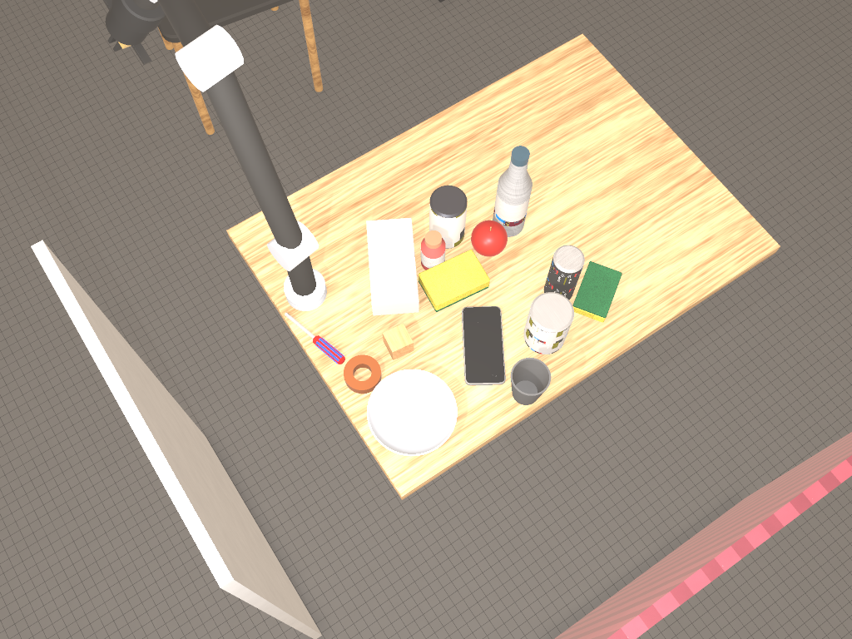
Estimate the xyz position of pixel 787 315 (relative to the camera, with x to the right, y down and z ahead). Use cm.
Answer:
(106.1, -1.1, 259.1)

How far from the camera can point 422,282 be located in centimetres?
158.5

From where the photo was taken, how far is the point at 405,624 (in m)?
2.249

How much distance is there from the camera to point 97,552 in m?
2.317

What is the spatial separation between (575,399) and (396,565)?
67.3cm

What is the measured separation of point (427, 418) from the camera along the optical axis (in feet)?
4.945

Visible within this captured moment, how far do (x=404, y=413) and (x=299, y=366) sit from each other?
3.487 feet

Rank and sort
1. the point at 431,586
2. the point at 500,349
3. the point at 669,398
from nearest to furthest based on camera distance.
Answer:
the point at 500,349
the point at 431,586
the point at 669,398

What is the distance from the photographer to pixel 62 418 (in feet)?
8.070

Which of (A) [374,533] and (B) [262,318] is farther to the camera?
(B) [262,318]

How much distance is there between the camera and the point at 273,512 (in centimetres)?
236.0

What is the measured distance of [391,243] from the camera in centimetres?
159.1

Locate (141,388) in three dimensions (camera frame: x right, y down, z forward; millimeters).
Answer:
(-488, 117, 1512)

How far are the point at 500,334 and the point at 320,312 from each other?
12.78 inches

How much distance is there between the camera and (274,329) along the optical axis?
2568 millimetres

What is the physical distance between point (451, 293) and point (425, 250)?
0.294 feet

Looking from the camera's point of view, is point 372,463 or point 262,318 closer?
point 372,463
